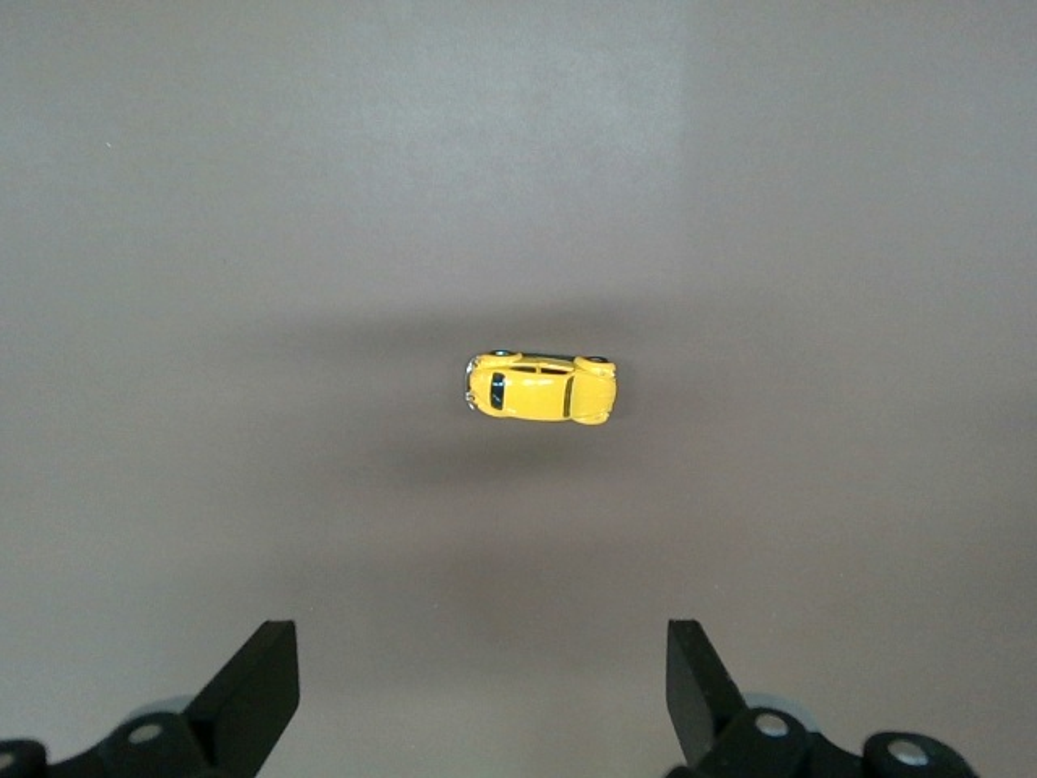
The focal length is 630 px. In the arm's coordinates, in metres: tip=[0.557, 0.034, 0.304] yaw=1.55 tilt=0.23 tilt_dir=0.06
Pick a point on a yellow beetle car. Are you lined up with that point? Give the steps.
Yellow beetle car: pixel (509, 384)
Spot straight below the gripper: (500, 346)
Gap right in the image ≈ 0.005 m
Gap up in the image ≈ -0.019 m
Image right, in the arm's axes = (cos(yaw), sin(yaw)) = (cos(1.55), sin(1.55)) = (0.021, 1.000)
Image up, in the arm's axes = (-sin(yaw), cos(yaw)) = (-1.000, 0.021)
Move = gap right * image right + gap up * image up = 0.005 * (0.021, 1.000) + (-0.019) * (-1.000, 0.021) = (0.019, 0.005) m
New position = tip + move = (0.557, 0.034) + (0.019, 0.005) = (0.576, 0.039) m
Length of the move = sqrt(0.019^2 + 0.005^2) = 0.01965 m
Lined up (within 0.02 m)? 0.01965 < 0.02, so yes
